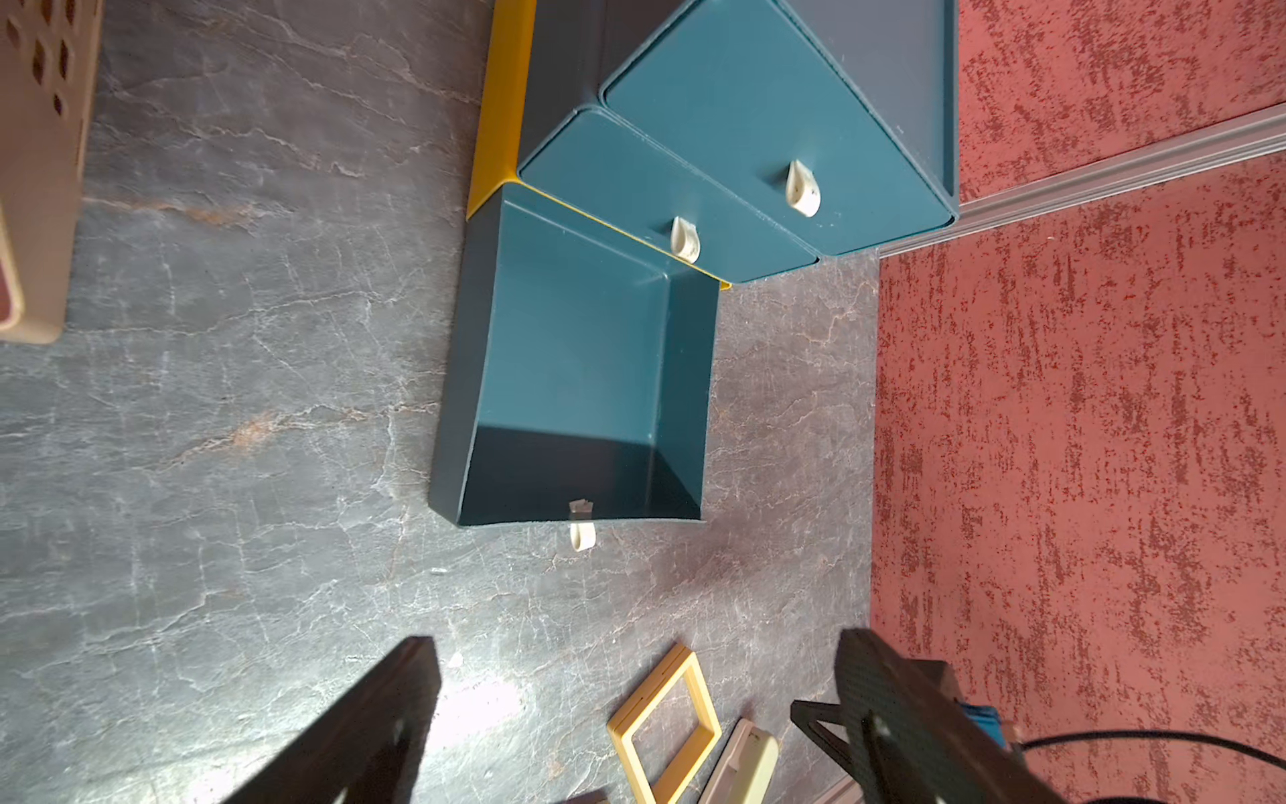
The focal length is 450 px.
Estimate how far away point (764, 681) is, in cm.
48.9
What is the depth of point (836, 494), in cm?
60.3
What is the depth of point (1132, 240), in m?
0.55
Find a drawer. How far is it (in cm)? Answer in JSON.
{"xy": [734, 90], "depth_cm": 16.7}
